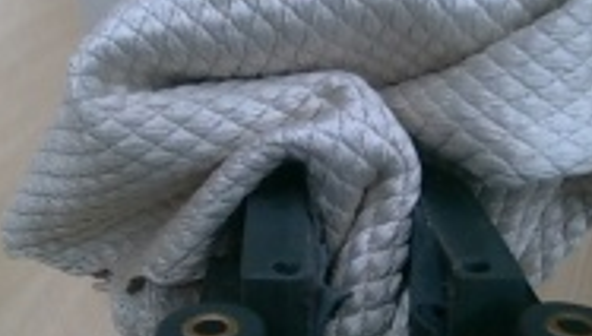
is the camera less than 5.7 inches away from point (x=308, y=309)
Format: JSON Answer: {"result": true}
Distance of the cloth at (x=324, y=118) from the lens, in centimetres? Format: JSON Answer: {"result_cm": 8.9}
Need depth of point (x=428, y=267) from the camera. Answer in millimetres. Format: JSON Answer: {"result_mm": 85}
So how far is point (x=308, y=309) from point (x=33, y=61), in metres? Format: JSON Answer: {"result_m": 0.182}
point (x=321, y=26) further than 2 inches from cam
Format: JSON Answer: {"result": true}
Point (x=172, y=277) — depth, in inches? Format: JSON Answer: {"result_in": 3.9}
